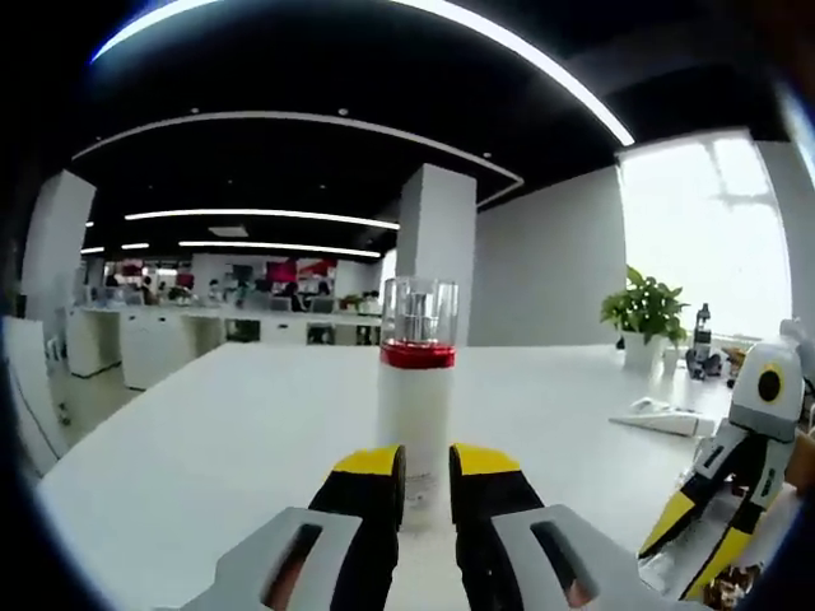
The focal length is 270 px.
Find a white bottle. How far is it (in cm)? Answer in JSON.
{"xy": [417, 353], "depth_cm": 13.9}
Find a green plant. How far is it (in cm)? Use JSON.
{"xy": [646, 308], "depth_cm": 69.6}
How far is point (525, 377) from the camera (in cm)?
61.2
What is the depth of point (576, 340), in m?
2.393
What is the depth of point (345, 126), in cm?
214.6
